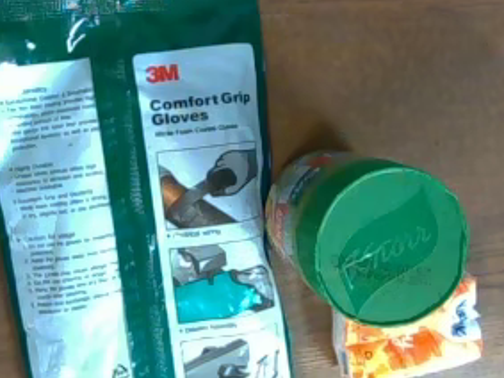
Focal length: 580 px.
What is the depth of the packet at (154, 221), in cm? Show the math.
Physical size ≈ 12.4 cm
Edge pixels: (1, 236), (260, 211)
Size in pixels = √((260 − 1)² + (236 − 211)²) = 260 px
Depth = focal length × physical size ÷ size in pixels = 580 × 12.4 ÷ 260 = 27.7 cm
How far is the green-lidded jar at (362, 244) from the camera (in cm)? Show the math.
Physical size ≈ 6.2 cm
Edge pixels: (340, 311), (390, 161)
Size in pixels = √((390 − 340)² + (311 − 161)²) = 158 px
Depth = focal length × physical size ÷ size in pixels = 580 × 6.2 ÷ 158 = 22.8 cm
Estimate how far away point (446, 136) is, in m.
0.318
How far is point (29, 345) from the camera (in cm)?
27.9
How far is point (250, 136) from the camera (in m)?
0.288
